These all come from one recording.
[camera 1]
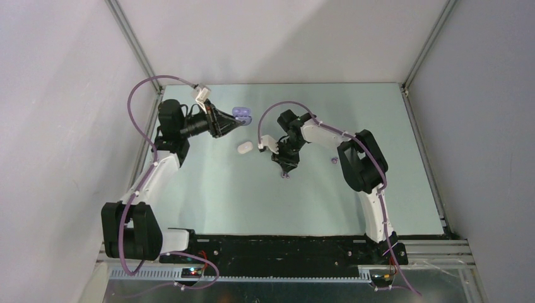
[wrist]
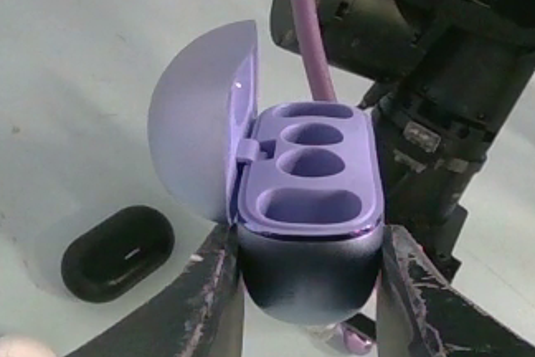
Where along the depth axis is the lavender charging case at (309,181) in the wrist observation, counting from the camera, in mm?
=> 131 mm
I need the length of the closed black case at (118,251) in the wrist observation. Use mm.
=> 64 mm
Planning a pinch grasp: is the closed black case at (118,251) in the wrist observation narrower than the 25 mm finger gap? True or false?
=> false
